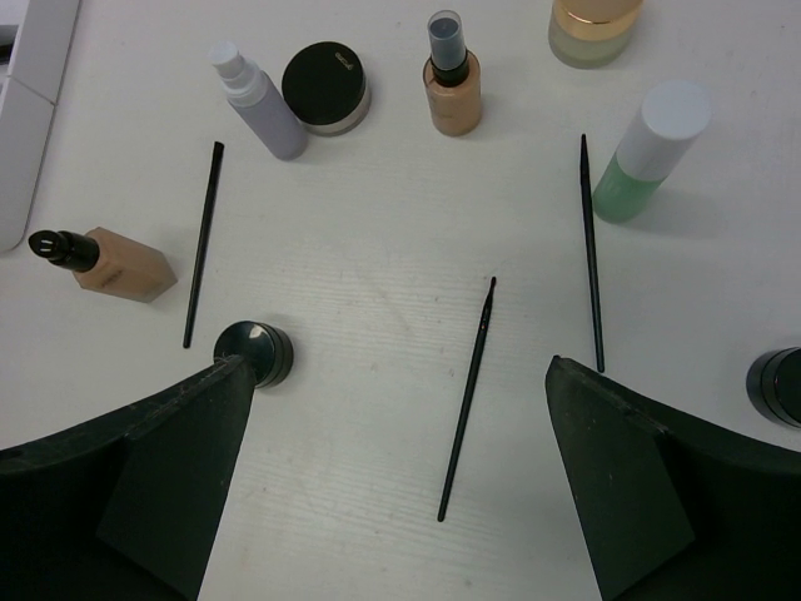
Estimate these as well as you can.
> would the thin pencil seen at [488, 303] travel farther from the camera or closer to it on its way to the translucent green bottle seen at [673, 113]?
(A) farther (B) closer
(B)
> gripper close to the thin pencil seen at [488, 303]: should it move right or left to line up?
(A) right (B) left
(A)
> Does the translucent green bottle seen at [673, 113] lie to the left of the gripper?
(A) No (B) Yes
(A)
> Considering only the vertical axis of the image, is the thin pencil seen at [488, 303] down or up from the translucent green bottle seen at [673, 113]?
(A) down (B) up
(A)
